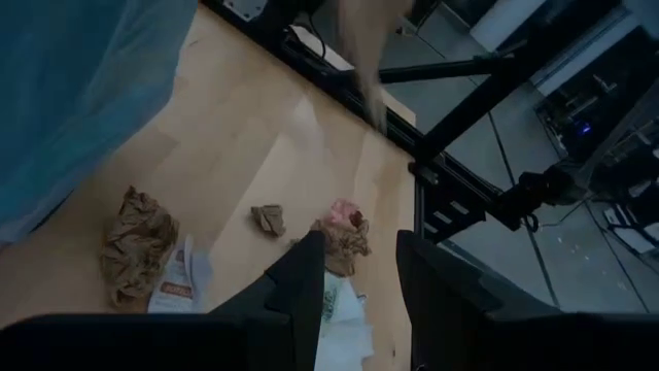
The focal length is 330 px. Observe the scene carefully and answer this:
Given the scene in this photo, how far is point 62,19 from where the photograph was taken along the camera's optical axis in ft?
0.36

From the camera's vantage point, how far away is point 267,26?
55.8 centimetres

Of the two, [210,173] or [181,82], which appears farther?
[181,82]

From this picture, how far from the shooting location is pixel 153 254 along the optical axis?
263 millimetres

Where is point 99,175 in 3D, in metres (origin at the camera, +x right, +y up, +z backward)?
(-0.204, 0.011, -0.290)

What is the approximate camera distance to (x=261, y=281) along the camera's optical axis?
7.1 centimetres

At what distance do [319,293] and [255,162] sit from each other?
33.7 cm

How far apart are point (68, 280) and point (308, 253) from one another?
0.787 ft

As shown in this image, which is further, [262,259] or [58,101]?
[262,259]

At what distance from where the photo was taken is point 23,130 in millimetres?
124

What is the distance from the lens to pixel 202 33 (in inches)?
19.67

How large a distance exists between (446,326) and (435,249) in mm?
23

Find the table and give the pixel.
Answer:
[359, 278]

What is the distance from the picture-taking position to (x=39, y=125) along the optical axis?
129 millimetres

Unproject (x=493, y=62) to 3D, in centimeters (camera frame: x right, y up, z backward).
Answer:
(25.3, 19.7, -51.6)

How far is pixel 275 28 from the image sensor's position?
1.838ft

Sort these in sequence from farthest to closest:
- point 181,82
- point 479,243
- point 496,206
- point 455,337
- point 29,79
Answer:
point 479,243
point 496,206
point 181,82
point 29,79
point 455,337

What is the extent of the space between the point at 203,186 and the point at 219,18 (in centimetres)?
35.0
